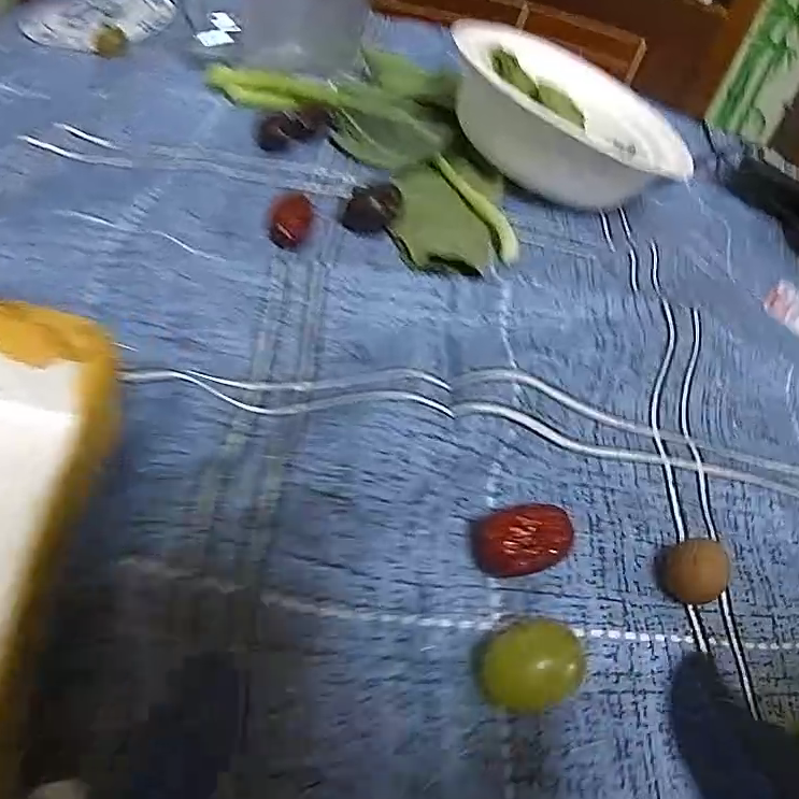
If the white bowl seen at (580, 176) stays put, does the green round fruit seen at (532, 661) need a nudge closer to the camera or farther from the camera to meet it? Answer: Farther
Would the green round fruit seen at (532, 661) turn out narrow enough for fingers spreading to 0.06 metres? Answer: Yes
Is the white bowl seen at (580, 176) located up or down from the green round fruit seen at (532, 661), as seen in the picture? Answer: Up
